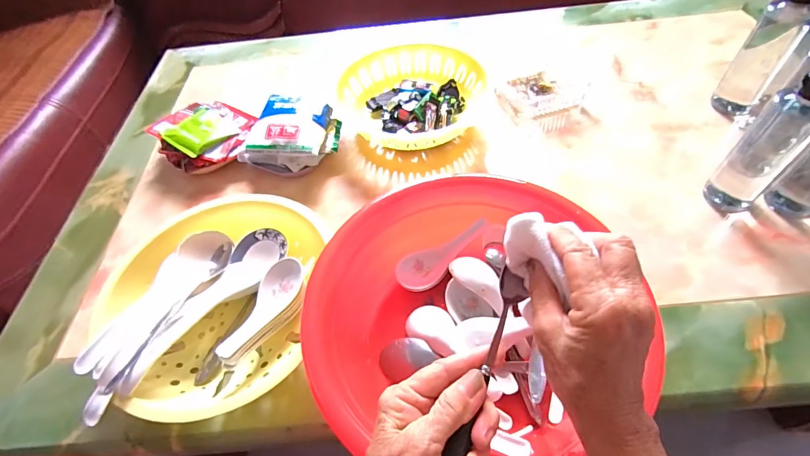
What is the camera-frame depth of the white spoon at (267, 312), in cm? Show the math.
Opposite edges: (299, 262), (228, 367)
Physical size across the view ≈ 13.5 cm
Size in the image = √((299 - 228)² + (367 - 262)²) = 127 px
Focal length ≈ 400 px
Depth = focal length × physical size / size in the image = 400 × 13.5 / 127 = 42.5 cm
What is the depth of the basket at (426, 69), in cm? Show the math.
Opposite edges: (335, 93), (485, 93)
Physical size across the view ≈ 24.0 cm
Size in the image = 485 - 335 = 150 px
Depth = focal length × physical size / size in the image = 400 × 24.0 / 150 = 64.0 cm
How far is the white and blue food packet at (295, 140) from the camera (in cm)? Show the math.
Opposite edges: (254, 124), (337, 150)
Physical size across the view ≈ 13.1 cm
Size in the image = √((337 - 254)² + (150 - 124)²) = 87 px
Depth = focal length × physical size / size in the image = 400 × 13.1 / 87 = 60.2 cm
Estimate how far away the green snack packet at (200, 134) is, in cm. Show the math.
Opposite edges: (174, 148), (228, 117)
Physical size across the view ≈ 9.6 cm
Size in the image = √((228 - 174)² + (148 - 117)²) = 62 px
Depth = focal length × physical size / size in the image = 400 × 9.6 / 62 = 61.9 cm
